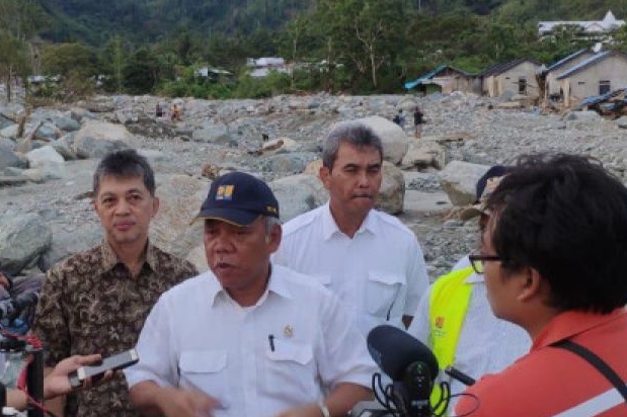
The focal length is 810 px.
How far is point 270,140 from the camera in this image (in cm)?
2931

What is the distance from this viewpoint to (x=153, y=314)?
9.01ft

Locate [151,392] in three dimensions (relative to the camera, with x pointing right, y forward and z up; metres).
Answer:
(-0.53, 2.59, -0.61)

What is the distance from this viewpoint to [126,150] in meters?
3.51

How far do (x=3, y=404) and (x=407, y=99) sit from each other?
149ft

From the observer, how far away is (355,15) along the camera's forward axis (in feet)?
180

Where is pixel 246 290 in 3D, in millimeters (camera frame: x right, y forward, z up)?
(-232, 2762, -285)

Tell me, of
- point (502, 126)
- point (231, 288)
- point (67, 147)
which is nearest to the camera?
point (231, 288)

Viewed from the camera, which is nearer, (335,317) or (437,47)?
(335,317)

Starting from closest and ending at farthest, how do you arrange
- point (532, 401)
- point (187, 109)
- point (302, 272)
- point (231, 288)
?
point (532, 401) < point (231, 288) < point (302, 272) < point (187, 109)

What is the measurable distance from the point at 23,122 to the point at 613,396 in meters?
27.9

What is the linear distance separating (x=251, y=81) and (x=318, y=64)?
16.4 ft

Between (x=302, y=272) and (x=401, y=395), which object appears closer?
(x=401, y=395)

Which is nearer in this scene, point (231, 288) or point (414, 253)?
point (231, 288)

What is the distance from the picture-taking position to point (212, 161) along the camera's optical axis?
2199cm

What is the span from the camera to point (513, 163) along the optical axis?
240 centimetres

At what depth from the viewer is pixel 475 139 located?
28739 mm

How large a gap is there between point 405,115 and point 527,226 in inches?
1407

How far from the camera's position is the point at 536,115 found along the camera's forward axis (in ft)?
123

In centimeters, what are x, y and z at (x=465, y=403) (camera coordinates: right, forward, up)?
(32, 173, -41)

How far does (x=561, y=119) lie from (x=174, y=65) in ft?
128

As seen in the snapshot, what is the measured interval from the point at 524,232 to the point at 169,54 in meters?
70.5

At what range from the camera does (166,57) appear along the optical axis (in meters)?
68.0
